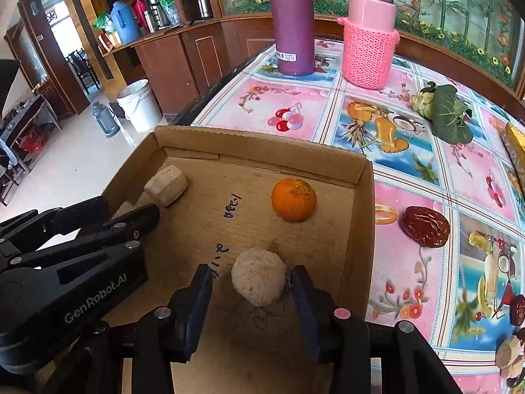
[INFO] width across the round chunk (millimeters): 33
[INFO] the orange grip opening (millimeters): 33
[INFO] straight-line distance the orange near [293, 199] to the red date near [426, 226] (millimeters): 106
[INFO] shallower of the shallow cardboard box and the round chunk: round chunk
